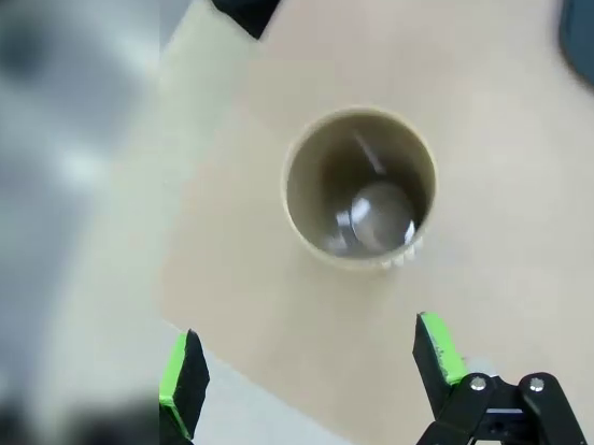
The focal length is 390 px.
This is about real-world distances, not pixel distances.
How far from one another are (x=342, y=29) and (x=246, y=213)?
226 millimetres

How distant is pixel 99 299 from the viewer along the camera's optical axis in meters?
1.554

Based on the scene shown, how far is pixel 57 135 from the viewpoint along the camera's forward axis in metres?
1.667

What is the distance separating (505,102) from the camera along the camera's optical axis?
1.082 feet

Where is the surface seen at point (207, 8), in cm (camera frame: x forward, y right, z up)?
(151.1, -39.0, 95.1)

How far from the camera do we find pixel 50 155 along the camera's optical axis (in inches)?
65.59

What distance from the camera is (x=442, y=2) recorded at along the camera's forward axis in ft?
1.165

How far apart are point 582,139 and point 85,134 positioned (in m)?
1.907

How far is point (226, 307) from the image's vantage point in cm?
39.7

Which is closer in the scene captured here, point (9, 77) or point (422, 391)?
point (422, 391)

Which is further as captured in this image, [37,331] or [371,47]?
[37,331]

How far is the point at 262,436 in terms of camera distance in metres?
1.196

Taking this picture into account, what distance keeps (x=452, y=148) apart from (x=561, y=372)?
0.788 feet

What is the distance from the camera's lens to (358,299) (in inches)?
14.02

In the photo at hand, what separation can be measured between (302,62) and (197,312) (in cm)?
29.4

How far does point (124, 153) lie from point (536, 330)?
1648 millimetres

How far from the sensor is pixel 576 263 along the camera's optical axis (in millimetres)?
296

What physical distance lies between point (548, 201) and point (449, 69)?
161 millimetres

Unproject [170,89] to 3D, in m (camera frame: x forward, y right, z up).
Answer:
(1.515, -0.529, 0.560)

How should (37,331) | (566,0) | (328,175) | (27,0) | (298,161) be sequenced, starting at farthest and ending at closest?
(37,331) → (27,0) → (566,0) → (328,175) → (298,161)

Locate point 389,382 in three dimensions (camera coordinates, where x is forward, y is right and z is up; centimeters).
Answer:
(33.8, 8.7, -15.0)

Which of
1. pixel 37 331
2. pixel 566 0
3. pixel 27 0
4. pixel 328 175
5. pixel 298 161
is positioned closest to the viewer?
pixel 298 161

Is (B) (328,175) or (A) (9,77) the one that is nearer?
(B) (328,175)
